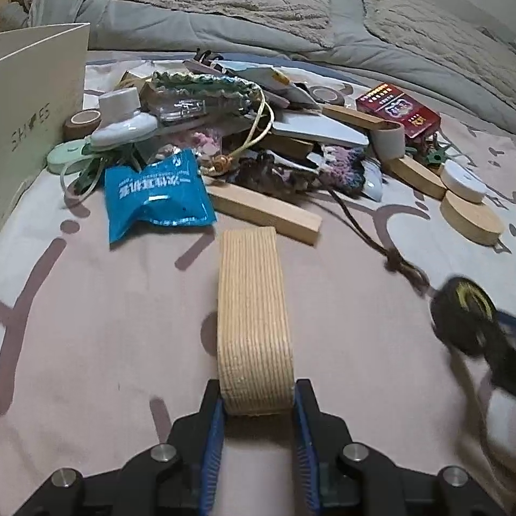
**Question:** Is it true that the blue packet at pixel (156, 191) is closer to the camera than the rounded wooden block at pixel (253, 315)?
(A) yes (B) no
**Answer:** B

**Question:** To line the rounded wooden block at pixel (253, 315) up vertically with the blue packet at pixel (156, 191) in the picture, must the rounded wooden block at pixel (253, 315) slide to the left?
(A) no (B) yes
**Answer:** B

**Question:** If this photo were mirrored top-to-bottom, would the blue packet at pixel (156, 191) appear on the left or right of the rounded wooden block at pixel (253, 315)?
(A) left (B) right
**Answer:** A

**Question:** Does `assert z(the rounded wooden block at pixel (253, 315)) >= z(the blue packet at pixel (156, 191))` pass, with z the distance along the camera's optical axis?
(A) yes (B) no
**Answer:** B

